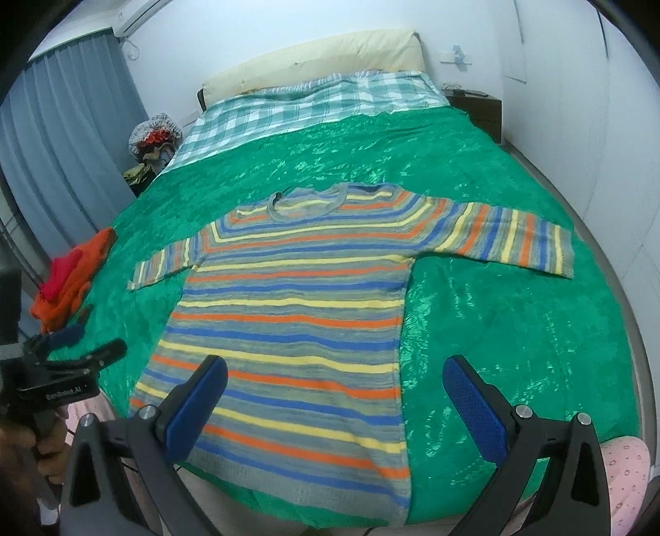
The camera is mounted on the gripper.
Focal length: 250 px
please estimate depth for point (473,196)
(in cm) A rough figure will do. Maybe 38 cm.
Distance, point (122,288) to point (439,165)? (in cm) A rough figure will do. The distance is about 84 cm.
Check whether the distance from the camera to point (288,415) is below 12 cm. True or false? False.
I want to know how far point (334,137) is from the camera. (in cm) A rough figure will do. Close to 80 cm.
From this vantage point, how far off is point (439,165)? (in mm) Its depth is about 486 mm.
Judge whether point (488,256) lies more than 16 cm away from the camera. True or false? True.
